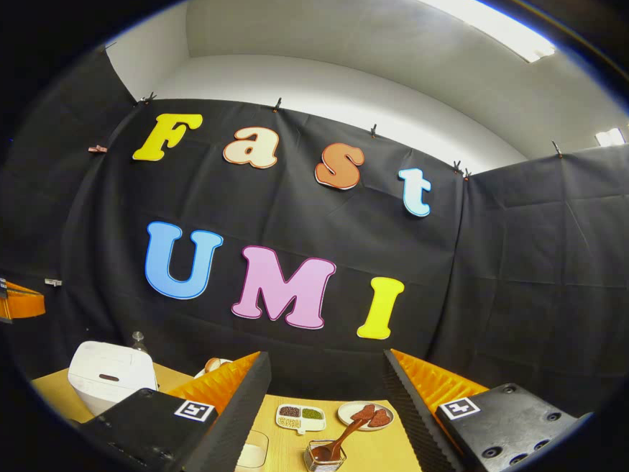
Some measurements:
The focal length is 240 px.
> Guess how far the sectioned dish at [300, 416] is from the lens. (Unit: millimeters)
510
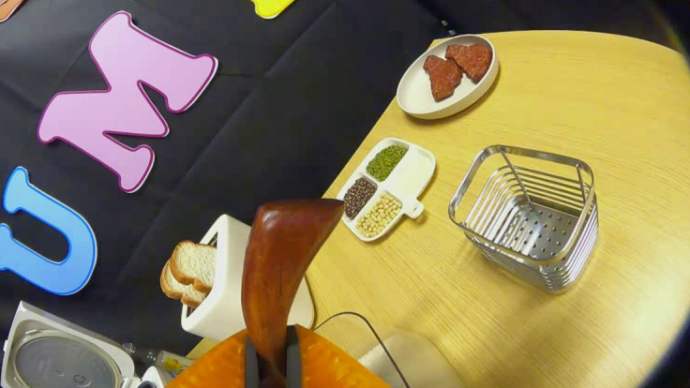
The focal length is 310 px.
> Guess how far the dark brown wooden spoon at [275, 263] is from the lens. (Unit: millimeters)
93
